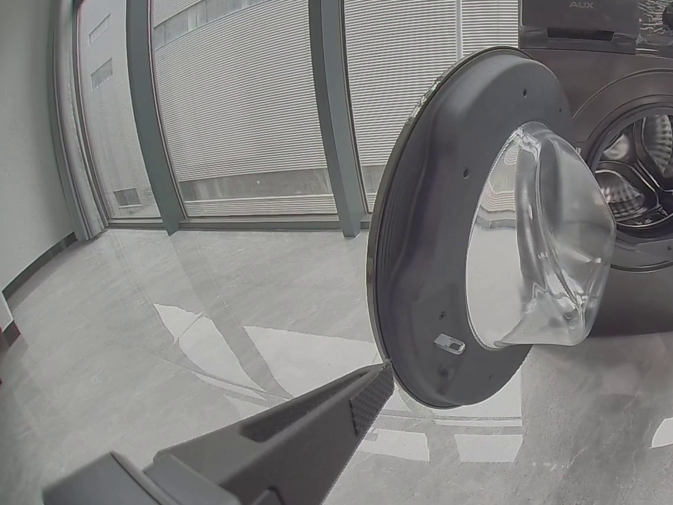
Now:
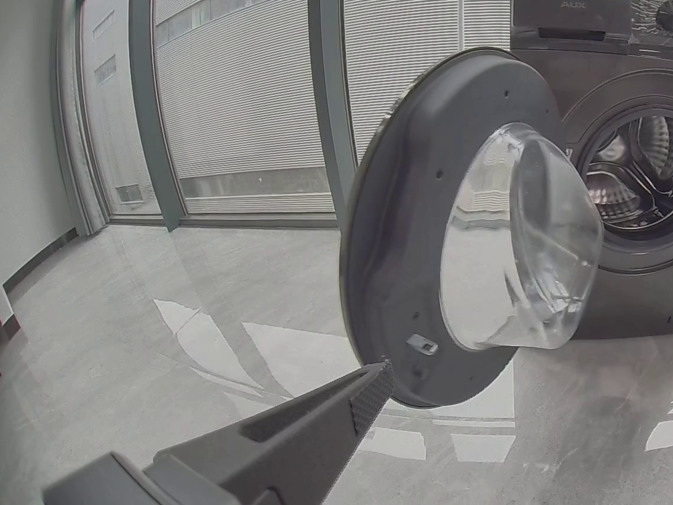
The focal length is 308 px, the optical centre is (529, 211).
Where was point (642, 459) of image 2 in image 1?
[653, 454]
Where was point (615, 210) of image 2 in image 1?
[620, 209]
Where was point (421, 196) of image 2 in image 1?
[448, 195]
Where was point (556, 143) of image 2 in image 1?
[570, 142]
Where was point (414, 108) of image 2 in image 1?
[440, 108]
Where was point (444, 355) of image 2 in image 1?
[467, 354]
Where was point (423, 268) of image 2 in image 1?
[449, 267]
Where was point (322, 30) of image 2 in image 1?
[322, 31]
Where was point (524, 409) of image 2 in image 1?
[535, 407]
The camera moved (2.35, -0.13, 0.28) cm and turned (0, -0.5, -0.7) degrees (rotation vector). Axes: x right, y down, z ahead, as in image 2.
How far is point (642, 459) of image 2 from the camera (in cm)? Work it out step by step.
Match in image 1: (653, 454)
Lens distortion: too large to triangulate
Depth by eye: about 49.8 cm
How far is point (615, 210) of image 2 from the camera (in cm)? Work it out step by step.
Match in image 1: (620, 209)
Lens distortion: small
Corrected for the turn = (620, 209) rotated by (0, 0.5, 0.7) degrees = (623, 210)
Parallax in x = 623 - 615 = 8 px, too small to triangulate
Depth by eye: about 91.4 cm
